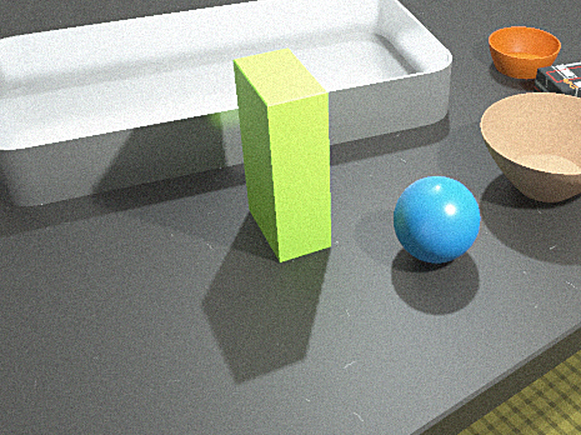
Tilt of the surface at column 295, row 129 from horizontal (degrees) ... 90 degrees
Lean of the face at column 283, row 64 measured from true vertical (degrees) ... 90 degrees
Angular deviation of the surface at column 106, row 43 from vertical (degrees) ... 0 degrees
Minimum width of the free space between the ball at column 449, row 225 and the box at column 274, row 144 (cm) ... 4 centimetres
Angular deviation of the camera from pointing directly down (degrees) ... 51 degrees
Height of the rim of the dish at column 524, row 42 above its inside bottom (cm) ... 2 centimetres
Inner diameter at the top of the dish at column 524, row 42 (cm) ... 6 centimetres
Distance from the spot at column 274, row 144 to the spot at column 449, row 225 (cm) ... 12 centimetres
